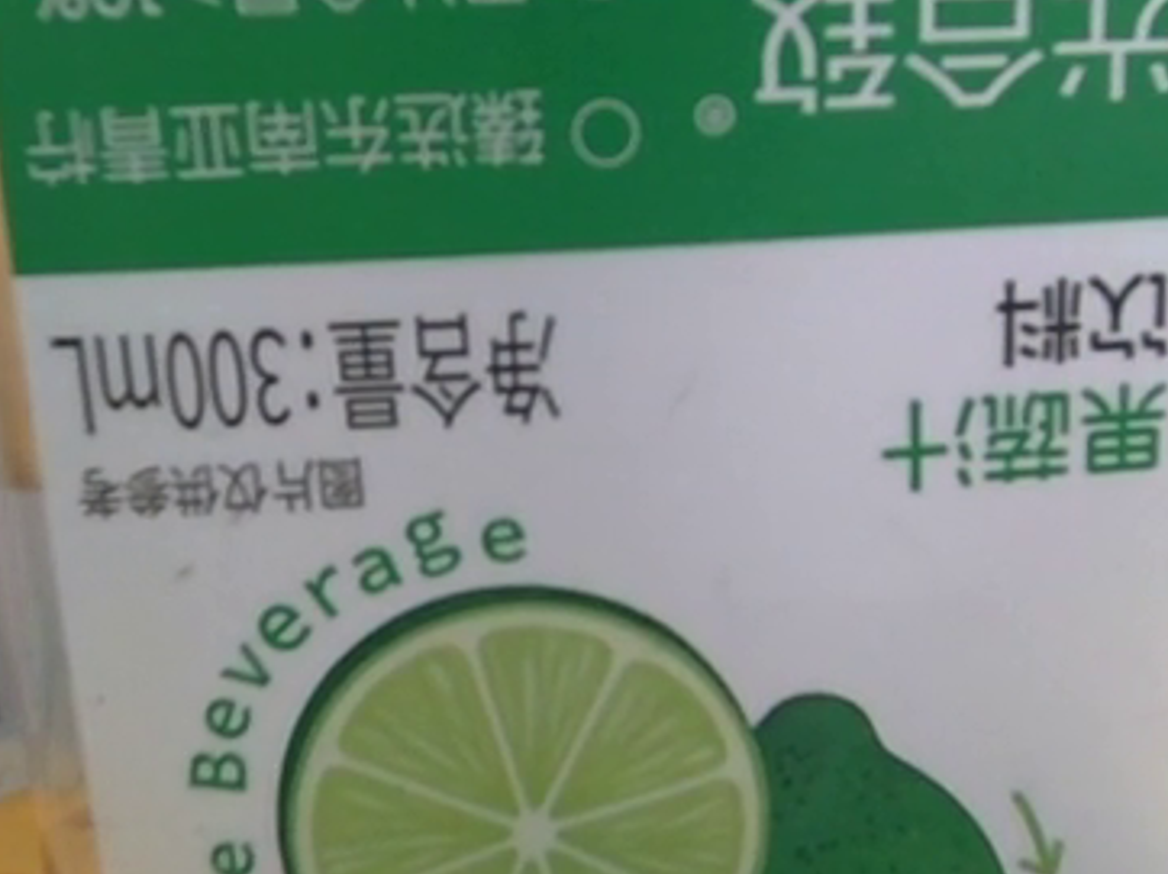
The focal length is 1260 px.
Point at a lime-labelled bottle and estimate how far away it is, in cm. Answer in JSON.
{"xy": [521, 788], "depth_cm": 5.6}
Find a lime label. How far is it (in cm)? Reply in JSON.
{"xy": [614, 249], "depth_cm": 5.1}
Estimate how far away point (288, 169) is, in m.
0.050
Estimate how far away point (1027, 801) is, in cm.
5.7
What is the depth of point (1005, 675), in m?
0.056
